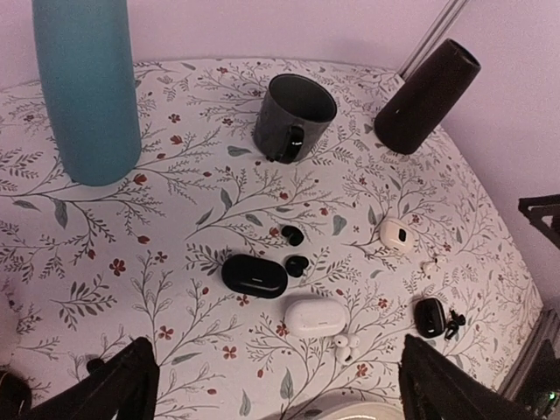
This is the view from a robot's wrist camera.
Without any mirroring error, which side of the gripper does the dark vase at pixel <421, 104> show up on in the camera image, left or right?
right
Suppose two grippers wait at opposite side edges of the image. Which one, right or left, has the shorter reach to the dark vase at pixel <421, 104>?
right
